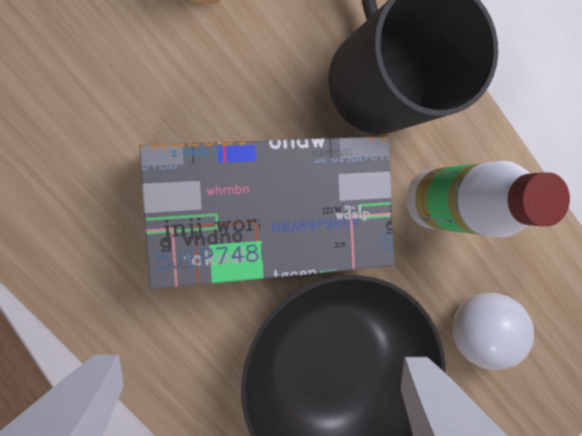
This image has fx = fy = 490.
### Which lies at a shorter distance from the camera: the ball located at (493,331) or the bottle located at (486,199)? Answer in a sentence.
Between the ball located at (493,331) and the bottle located at (486,199), the one that comes first in depth is the bottle.

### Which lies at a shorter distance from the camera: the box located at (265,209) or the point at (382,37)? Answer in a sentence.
Between the box located at (265,209) and the point at (382,37), the one that comes first in depth is the box located at (265,209).

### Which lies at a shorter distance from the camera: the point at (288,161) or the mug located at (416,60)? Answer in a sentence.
Between the point at (288,161) and the mug located at (416,60), the one that comes first in depth is the point at (288,161).

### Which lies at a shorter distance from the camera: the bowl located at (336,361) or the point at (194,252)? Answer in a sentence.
Between the bowl located at (336,361) and the point at (194,252), the one that comes first in depth is the point at (194,252).

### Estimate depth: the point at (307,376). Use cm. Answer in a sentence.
Seen from the camera, the point at (307,376) lies at a depth of 36.2cm.

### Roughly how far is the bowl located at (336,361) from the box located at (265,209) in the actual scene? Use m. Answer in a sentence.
A string stretched from the bowl located at (336,361) to the box located at (265,209) would measure 0.141m.

